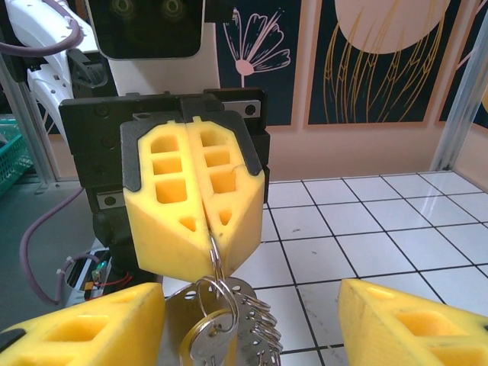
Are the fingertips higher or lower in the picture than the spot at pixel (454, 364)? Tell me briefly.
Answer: The fingertips are higher in the picture.
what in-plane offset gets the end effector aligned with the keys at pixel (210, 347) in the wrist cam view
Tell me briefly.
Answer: Move 13 mm left and 15 mm down.
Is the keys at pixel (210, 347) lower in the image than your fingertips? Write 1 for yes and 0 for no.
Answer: 1.
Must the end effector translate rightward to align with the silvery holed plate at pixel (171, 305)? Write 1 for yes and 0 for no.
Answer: 0
